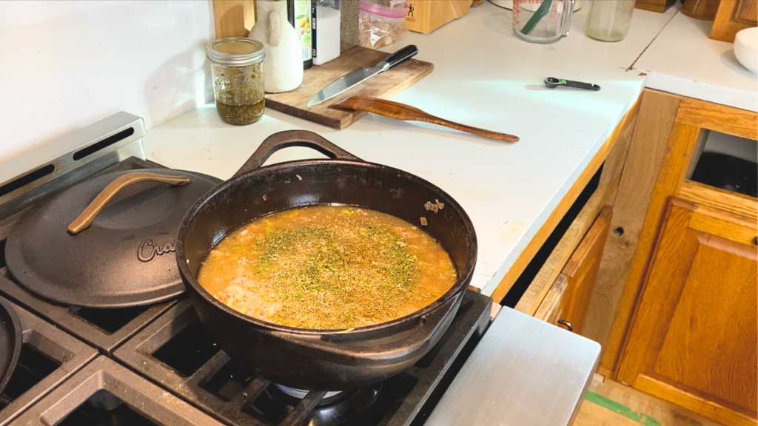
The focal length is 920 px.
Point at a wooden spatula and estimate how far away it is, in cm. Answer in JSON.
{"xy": [413, 115], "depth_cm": 138.0}
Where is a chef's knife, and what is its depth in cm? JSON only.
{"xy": [362, 75], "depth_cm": 152.0}
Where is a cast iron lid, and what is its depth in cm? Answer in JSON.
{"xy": [108, 240], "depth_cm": 104.5}
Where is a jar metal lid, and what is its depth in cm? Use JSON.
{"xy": [235, 52], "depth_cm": 136.1}
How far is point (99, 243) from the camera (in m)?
1.042
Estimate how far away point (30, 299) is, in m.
1.009
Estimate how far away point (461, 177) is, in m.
1.269
